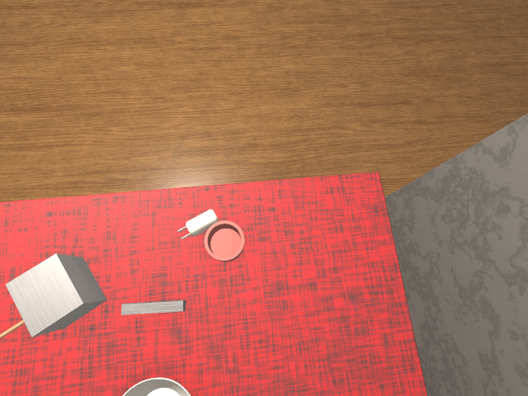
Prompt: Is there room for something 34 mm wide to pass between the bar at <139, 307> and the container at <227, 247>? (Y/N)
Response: Y.

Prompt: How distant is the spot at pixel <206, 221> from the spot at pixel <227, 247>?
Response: About 53 mm.

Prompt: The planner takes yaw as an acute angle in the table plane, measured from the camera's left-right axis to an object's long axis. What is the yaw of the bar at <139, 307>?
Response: About 3 deg.

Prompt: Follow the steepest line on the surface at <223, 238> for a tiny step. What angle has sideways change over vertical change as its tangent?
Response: About 90 deg.

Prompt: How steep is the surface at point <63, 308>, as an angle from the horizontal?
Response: About 0 deg.

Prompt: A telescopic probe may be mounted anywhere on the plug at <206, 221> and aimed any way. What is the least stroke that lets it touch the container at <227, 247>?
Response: About 5 mm.

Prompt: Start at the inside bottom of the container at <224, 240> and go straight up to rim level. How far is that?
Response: About 39 mm.

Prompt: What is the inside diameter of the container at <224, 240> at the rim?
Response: About 48 mm.

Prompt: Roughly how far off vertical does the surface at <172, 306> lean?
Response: About 89 deg.

